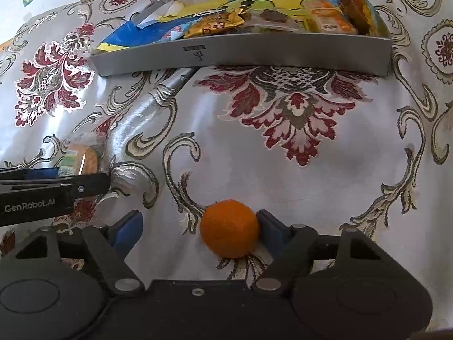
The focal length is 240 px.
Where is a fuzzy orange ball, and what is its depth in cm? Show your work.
Position in the image: (230, 228)
Endpoints: (202, 217), (257, 240)
Size in pixels = sqrt((257 - 202)**2 + (240 - 217)**2) = 60 px
Actual size ~ 3.3 cm
Depth = focal length * actual size / size in pixels = 240 * 3.3 / 60 = 13.2 cm
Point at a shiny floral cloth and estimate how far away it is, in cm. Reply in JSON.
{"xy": [319, 148], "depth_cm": 15.6}
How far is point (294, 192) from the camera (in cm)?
15.6
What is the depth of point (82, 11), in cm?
34.5
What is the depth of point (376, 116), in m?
0.139
